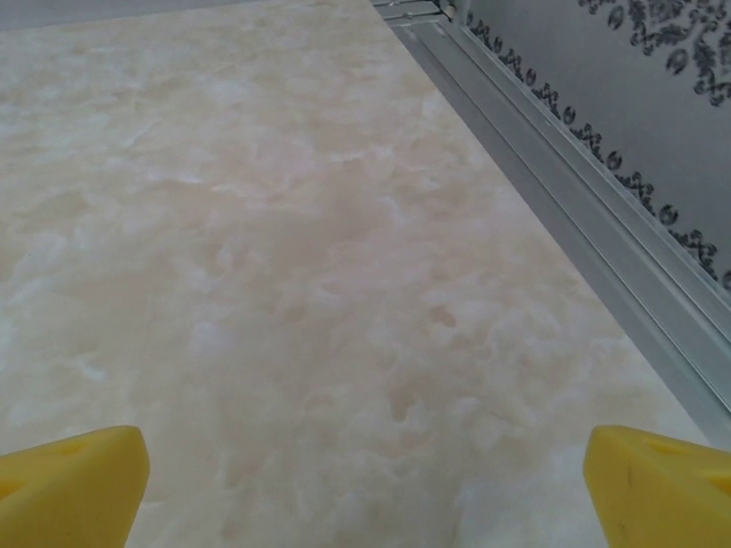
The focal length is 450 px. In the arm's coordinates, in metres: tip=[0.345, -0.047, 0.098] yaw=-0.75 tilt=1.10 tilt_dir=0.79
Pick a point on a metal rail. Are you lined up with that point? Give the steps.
Metal rail: at (571, 217)
Spot straight below the gripper: (353, 521)
Offset right in the image ≈ 0.130 m
Offset up in the image ≈ 0.165 m
Image right, in the arm's axes = (cos(yaw), sin(yaw)) = (cos(-0.75), sin(-0.75)) = (0.732, -0.682)
Image up, in the arm's axes = (-sin(yaw), cos(yaw)) = (0.682, 0.732)
Move = offset right × image right + offset up × image up = 0.130 × (0.732, -0.682) + 0.165 × (0.682, 0.732) = (0.208, 0.032) m
Goal = tip + move = (0.345, -0.047) + (0.208, 0.032) = (0.553, -0.015) m
Length of the move = √(0.208² + 0.032²) = 0.210 m
Lined up (within 0.02 m)? 0.210 ≥ 0.02, so no
